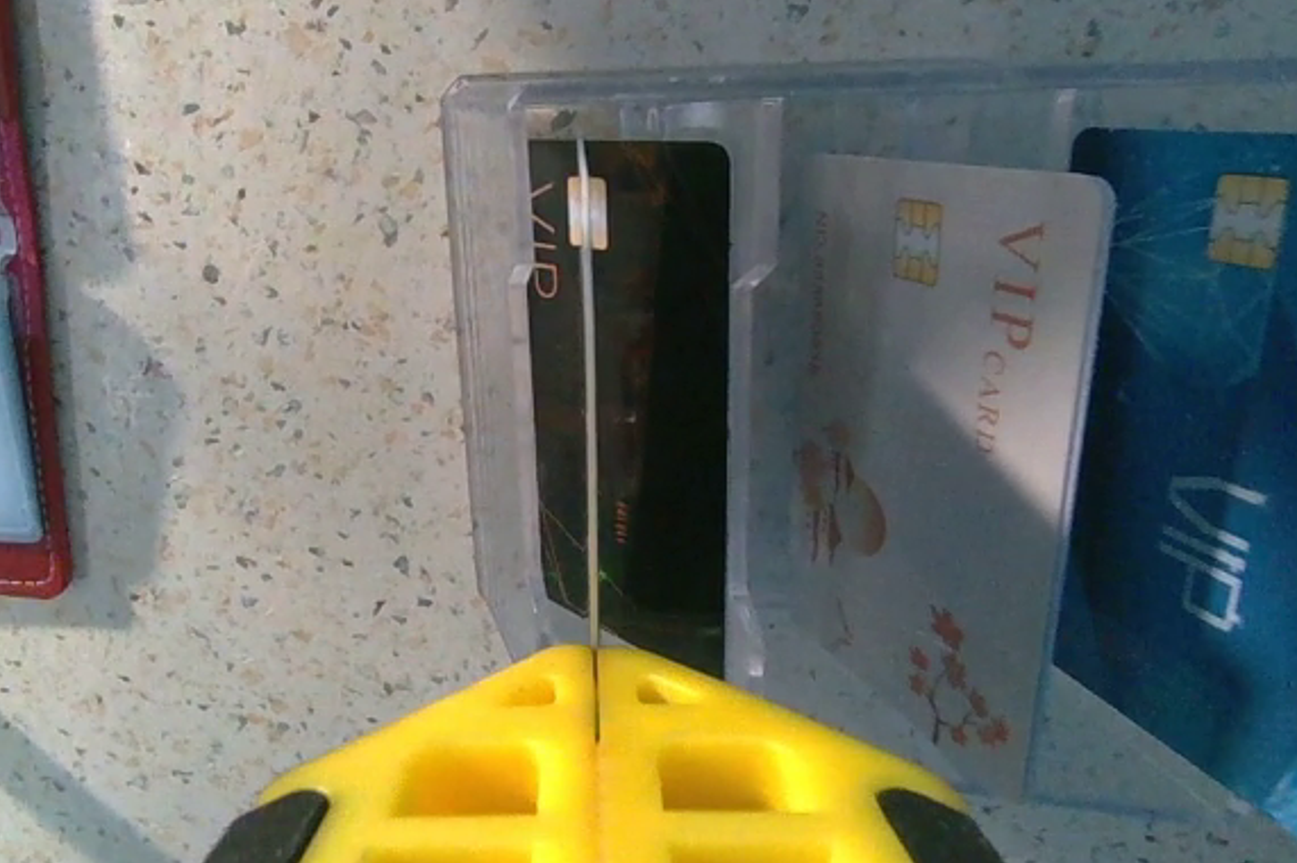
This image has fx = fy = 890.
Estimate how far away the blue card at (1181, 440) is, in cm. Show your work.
Actual size ≈ 8.7 cm
Endpoints: (1181, 132), (1181, 755)
Size in the image = 755 − 132 = 623 px
Depth = focal length × actual size ÷ size in the image = 890 × 8.7 ÷ 623 = 12.4 cm
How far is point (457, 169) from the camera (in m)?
0.161
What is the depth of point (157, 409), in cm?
18.1
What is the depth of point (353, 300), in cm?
17.3
